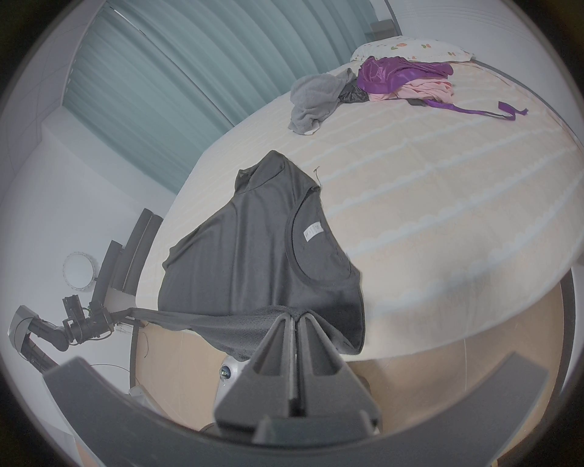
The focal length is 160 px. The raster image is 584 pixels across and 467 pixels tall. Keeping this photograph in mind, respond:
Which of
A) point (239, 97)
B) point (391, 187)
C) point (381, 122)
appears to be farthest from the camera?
point (239, 97)

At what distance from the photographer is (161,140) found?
1.425 metres

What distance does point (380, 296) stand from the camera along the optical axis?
156 mm

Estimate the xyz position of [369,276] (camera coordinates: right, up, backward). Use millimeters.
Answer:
(93, -52, -173)

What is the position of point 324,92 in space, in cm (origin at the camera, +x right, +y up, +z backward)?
(9.9, 42.7, -37.3)

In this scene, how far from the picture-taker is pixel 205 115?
4.226ft

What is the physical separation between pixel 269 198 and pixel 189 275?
11.83 inches

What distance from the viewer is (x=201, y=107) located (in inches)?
47.25

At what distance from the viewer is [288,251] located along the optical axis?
0.816 ft

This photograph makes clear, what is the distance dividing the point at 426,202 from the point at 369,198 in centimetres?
8.3

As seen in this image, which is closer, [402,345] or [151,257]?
[402,345]

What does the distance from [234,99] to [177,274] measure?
1.631 metres

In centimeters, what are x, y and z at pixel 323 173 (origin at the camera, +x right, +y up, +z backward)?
(6.4, 11.8, -29.6)

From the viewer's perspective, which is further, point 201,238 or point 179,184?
point 179,184

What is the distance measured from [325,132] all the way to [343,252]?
337 millimetres

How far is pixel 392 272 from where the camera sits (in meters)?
0.161

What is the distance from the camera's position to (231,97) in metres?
1.163

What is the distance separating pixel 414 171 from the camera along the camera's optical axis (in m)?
0.197

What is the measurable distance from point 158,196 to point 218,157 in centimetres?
203.5

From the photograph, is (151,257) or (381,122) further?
(151,257)

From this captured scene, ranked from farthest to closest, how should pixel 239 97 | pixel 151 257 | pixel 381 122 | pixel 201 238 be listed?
pixel 239 97
pixel 151 257
pixel 201 238
pixel 381 122

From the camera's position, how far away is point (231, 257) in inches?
12.51

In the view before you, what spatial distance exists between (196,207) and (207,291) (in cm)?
42.5
